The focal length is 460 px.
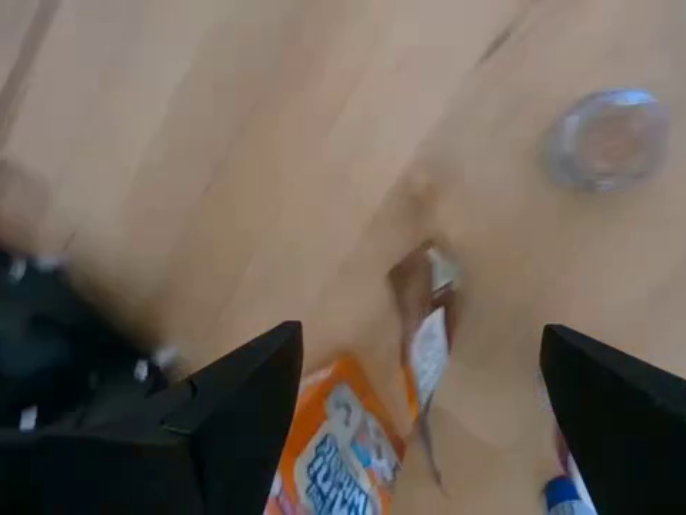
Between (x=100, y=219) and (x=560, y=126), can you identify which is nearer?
(x=560, y=126)

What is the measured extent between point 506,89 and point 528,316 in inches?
4.71

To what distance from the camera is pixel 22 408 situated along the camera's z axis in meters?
0.27

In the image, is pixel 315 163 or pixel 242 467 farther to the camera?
pixel 315 163

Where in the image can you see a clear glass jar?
(608, 139)

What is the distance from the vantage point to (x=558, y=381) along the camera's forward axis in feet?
0.31

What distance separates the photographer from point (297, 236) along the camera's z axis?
277 mm

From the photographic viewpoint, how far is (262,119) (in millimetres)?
271

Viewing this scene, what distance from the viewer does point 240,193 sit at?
0.28 m

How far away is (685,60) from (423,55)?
123 mm

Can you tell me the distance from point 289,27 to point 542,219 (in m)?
0.17

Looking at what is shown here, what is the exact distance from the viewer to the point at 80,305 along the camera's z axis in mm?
316

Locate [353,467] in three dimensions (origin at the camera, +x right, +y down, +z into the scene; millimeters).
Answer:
(5, 102, 223)

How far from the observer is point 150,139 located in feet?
0.97

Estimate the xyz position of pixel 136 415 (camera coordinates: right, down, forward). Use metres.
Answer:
(-0.028, 0.022, 0.065)

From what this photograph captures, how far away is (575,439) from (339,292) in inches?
7.65

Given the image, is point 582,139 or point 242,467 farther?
point 582,139

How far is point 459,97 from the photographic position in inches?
9.29
